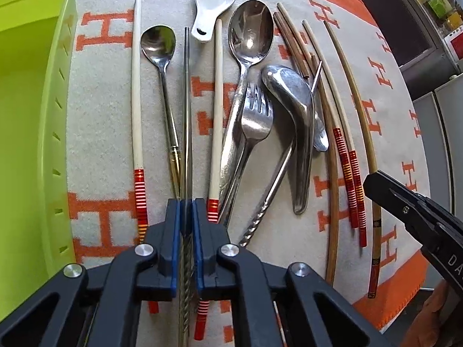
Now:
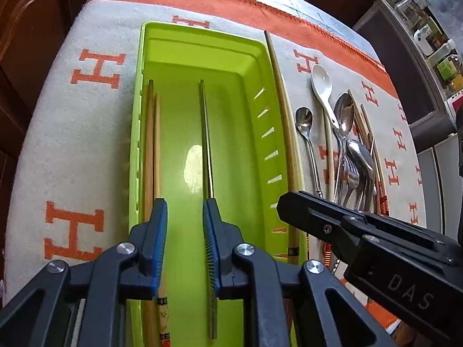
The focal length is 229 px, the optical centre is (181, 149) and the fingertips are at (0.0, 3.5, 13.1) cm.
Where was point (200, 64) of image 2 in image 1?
[30, 19]
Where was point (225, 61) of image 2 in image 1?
[50, 6]
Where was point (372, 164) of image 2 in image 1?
[316, 102]
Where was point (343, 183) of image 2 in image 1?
[240, 131]
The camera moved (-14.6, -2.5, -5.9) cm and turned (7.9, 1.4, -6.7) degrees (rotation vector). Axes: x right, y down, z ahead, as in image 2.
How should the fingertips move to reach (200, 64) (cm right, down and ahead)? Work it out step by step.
Match in image 1: (30, 19)
Lens distortion: too large to triangulate
Estimated depth ≈ 21.6 cm
Right of the camera ≈ 2.0 cm
Down from the camera ≈ -8.4 cm
Offset = (right, down, depth) − fingertips = (2.0, -8.4, 21.6) − (0.0, 3.5, 13.1) = (2.0, -11.9, 8.5) cm
Between the fingers? no
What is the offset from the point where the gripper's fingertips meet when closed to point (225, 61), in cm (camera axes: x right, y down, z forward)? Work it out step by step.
Match in image 1: (50, 6)
Lens distortion: too large to triangulate
Estimated depth ≈ 21.3 cm
Right of the camera ≈ 4.4 cm
Down from the camera ≈ -8.7 cm
Offset = (right, down, depth) − fingertips = (4.4, -8.7, 21.3) − (0.0, 3.5, 13.1) = (4.4, -12.2, 8.2) cm
Between the fingers? no
